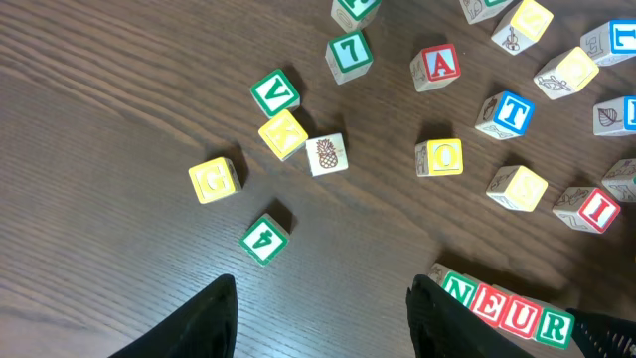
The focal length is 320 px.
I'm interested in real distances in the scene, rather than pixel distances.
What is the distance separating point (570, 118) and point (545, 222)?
0.340 ft

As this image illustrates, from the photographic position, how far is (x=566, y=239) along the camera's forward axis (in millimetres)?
307

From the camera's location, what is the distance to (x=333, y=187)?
0.965ft

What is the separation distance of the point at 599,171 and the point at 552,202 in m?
0.058

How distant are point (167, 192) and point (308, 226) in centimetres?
12.9

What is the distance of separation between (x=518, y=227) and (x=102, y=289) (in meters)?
0.383

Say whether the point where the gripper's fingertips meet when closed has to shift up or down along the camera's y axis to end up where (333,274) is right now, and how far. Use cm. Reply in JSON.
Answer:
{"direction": "down", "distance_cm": 5.3}

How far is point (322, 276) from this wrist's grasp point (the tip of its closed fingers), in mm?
205

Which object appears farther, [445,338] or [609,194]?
[609,194]

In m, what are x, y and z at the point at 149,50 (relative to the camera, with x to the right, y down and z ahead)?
(-0.152, -0.115, 0.286)

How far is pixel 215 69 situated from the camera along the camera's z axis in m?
0.289

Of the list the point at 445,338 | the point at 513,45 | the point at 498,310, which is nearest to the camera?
the point at 445,338

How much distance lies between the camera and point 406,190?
0.298 metres

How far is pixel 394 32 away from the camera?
30.0 cm

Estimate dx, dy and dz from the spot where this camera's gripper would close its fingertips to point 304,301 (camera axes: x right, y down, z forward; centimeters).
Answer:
(-1.3, 7.7, 19.6)

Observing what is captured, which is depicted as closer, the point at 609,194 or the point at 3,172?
the point at 3,172

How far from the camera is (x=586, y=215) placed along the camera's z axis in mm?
277

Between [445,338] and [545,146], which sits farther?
[545,146]

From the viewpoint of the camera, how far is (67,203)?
0.918 feet

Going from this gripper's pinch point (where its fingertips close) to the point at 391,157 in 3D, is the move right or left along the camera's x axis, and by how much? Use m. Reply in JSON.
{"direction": "right", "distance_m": 0.066}

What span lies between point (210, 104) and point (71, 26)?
0.140 m

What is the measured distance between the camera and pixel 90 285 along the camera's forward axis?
280 mm

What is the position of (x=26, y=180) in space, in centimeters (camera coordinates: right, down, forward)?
(-25.6, 0.1, 27.8)

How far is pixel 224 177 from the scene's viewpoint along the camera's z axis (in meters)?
0.259

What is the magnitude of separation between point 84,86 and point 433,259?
35.1 centimetres

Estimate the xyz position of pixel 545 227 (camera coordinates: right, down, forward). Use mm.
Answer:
(215, 46, 306)

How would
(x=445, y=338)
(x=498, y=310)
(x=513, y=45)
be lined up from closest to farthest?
(x=445, y=338)
(x=498, y=310)
(x=513, y=45)
